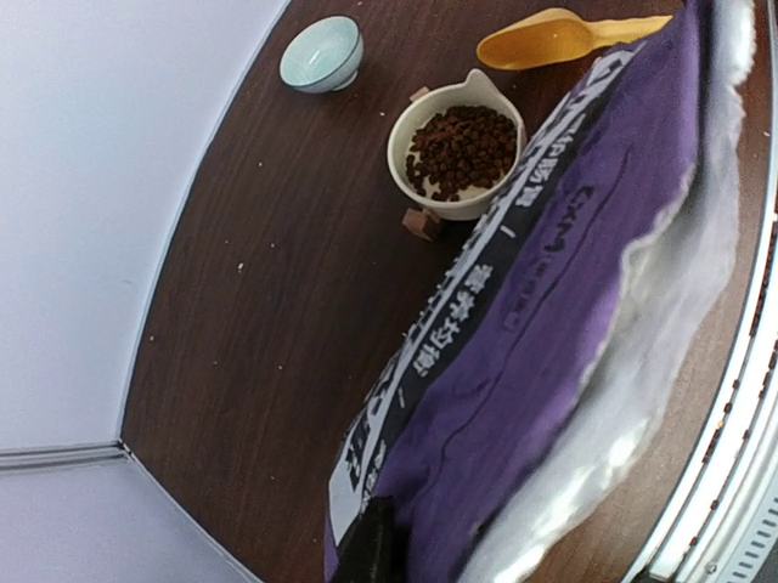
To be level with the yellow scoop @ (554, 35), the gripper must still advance 34.6 cm.
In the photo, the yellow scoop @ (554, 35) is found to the right of the gripper.
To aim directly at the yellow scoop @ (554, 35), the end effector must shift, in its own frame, up.
